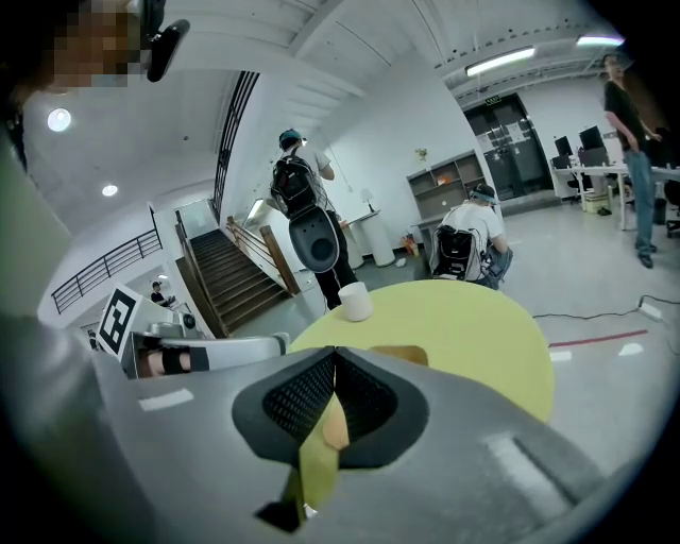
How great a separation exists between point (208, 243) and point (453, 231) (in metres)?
5.278

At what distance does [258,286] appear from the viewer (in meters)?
2.744

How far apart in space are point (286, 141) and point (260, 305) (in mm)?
2253

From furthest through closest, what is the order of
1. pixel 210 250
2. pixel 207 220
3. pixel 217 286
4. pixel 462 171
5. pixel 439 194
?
1. pixel 207 220
2. pixel 210 250
3. pixel 217 286
4. pixel 439 194
5. pixel 462 171

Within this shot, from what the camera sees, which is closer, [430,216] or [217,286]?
[430,216]

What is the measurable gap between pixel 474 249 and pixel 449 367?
3.029 feet

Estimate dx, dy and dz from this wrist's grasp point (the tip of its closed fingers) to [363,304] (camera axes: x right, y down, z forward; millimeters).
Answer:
(72, 44, 318)

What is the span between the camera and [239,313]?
2.214 m

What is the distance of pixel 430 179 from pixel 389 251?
3.359ft

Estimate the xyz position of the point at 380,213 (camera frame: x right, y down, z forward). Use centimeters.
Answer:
(59.4, -80.0, 221.6)

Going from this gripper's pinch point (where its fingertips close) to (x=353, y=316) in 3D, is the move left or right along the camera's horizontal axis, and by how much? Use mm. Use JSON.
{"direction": "right", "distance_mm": 45}

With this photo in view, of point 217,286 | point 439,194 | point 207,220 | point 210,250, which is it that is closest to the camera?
point 439,194

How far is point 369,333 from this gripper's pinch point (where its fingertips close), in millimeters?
304

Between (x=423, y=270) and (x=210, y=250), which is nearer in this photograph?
(x=423, y=270)

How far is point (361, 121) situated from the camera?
173.0cm

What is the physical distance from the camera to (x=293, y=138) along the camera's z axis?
103.5cm

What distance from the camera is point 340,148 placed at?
2112mm

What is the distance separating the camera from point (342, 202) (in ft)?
8.364

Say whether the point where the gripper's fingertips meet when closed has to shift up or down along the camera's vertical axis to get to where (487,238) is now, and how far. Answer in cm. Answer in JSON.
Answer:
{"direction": "up", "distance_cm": 24.2}

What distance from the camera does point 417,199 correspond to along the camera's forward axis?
1788mm

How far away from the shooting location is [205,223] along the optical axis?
5159 millimetres

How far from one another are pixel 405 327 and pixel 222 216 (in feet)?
16.074

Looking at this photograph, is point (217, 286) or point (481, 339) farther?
point (217, 286)

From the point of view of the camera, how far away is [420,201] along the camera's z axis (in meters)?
1.792

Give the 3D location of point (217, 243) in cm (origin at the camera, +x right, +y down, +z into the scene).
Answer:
(-337.8, -67.6, 378.8)

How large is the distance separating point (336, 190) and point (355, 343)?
261.4cm

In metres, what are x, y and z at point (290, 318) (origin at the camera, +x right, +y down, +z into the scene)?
(-0.593, 0.602, 1.847)
